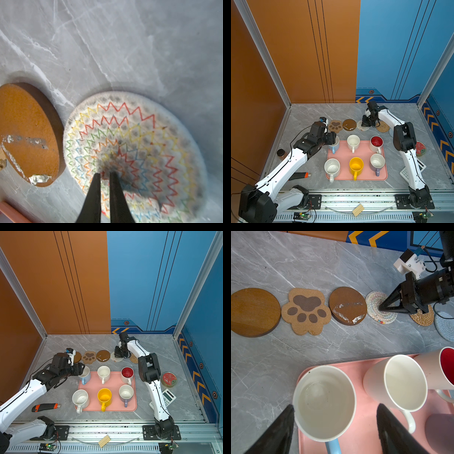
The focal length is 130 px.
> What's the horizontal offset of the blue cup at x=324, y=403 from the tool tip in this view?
Left by 0.02 m
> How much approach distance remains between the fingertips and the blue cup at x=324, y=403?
0.11 m
